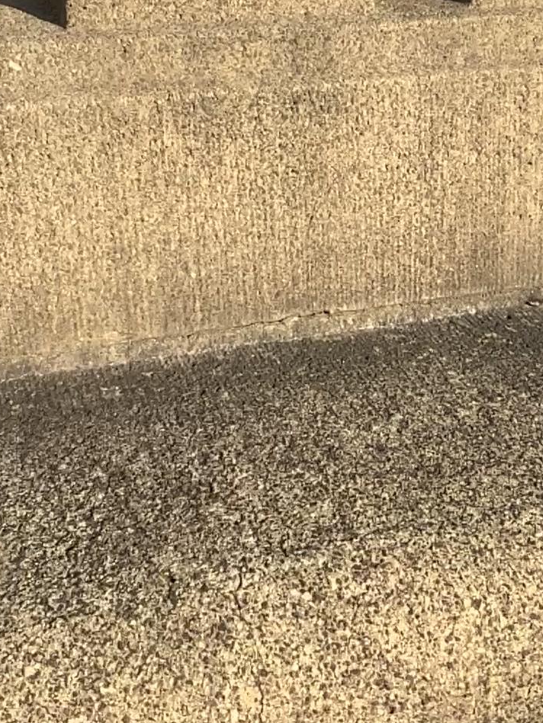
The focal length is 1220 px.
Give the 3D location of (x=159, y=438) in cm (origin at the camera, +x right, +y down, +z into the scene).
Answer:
(-6, 4, 68)

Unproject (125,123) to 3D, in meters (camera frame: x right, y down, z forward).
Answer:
(-0.08, -0.14, 0.70)

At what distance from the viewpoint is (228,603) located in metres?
0.58

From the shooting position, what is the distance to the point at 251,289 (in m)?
0.77

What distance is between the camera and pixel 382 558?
0.61 m

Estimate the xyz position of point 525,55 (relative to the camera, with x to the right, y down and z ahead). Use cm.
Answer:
(16, -20, 76)

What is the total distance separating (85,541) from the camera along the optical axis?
0.61m

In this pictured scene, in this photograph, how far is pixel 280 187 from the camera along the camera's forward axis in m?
0.74

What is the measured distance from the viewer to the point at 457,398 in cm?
72

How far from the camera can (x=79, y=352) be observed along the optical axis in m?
0.75

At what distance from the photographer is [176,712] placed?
559 mm

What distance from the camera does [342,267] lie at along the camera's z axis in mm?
777
